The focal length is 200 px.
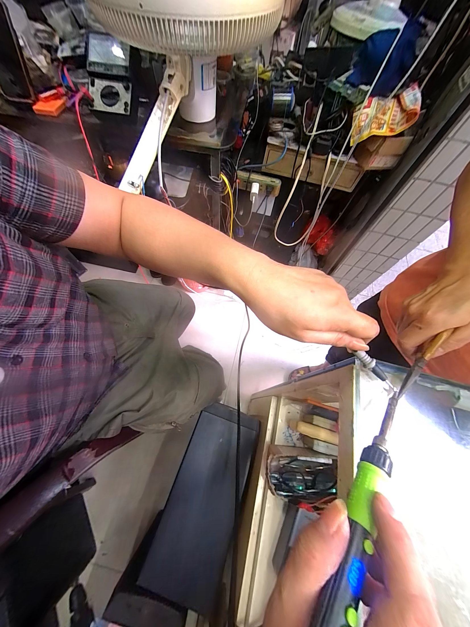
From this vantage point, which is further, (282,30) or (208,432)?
(282,30)

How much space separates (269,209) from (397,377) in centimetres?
81.7

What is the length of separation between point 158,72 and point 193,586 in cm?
139.5

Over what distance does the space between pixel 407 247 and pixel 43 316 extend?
1.183 m

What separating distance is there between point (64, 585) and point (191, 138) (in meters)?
1.499

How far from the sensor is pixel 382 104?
579mm

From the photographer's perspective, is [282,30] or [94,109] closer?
[94,109]

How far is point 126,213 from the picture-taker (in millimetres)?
273

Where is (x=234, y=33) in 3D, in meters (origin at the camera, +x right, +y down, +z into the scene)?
(-0.002, -0.571, 0.416)

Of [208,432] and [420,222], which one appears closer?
[208,432]

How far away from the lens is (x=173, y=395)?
0.455 m

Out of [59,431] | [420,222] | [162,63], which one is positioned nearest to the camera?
[59,431]

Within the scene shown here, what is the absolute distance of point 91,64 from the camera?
50.9cm

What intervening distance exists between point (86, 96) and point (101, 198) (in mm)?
527

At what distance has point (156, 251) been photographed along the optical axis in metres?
0.260

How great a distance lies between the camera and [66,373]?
316 mm

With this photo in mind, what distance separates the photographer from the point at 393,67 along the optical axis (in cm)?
53.2

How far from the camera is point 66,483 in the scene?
0.333m

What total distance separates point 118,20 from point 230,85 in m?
0.429

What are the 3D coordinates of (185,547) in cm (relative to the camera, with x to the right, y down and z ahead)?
(-12.1, 57.6, 50.3)

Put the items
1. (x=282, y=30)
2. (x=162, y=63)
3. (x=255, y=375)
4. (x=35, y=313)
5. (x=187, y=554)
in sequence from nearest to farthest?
1. (x=35, y=313)
2. (x=187, y=554)
3. (x=162, y=63)
4. (x=255, y=375)
5. (x=282, y=30)

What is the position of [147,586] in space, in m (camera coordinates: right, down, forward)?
(-0.198, 0.620, 0.464)

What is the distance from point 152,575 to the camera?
47.6cm
